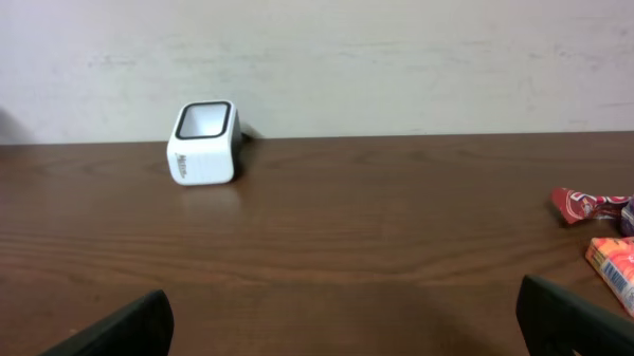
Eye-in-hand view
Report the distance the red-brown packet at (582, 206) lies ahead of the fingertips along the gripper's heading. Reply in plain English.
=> It's 246 millimeters.
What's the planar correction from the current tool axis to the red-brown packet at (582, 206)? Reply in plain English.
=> To center the red-brown packet at (582, 206) on the tool axis, the gripper moves 256 millimeters to the right and 93 millimeters down.
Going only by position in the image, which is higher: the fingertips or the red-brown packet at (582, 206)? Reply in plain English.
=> The red-brown packet at (582, 206) is higher in the image.
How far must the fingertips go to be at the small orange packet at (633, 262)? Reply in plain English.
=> Distance is 322 millimeters.
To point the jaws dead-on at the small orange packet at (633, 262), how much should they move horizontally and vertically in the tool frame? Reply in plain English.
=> It's 253 millimeters to the right and 107 millimeters down.
